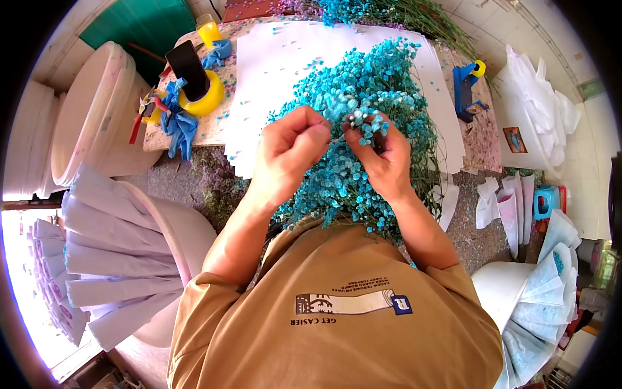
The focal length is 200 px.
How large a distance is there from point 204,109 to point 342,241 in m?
0.463

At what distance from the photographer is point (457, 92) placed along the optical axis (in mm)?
484

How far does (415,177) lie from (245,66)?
0.534m

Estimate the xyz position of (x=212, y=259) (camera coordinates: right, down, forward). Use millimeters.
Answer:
(-155, 100, 283)

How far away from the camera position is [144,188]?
111.0 cm

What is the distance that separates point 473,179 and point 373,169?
1464mm

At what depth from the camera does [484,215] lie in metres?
1.097

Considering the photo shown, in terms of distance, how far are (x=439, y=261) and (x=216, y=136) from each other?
573mm

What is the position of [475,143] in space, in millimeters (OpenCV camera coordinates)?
(536, -175, 490)

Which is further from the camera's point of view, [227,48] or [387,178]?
[227,48]

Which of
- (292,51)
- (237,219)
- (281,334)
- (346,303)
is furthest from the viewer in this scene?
(292,51)

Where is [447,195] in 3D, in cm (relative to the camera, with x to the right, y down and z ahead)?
(86.3, -0.2, 108.3)

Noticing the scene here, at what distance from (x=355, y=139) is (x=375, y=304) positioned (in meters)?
0.203

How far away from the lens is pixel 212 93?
433mm

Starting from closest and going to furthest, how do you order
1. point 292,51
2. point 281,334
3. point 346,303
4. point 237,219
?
1. point 281,334
2. point 346,303
3. point 237,219
4. point 292,51

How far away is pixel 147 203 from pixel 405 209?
0.700m

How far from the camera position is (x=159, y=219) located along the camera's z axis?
0.495 meters

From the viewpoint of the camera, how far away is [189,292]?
0.863 feet

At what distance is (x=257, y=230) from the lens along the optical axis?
9.98 inches

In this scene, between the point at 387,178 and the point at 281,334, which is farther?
the point at 387,178

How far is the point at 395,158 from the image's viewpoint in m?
0.237

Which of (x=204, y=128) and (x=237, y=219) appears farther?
(x=204, y=128)

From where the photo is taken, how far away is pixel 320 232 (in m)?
0.345
